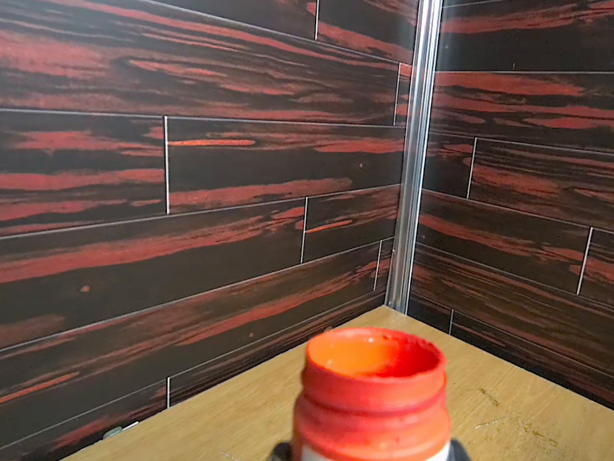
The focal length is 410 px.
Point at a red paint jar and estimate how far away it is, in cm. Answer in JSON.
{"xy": [371, 421], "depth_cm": 7.2}
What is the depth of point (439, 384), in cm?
7.6
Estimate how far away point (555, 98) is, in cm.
67.2
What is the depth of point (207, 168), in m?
0.526
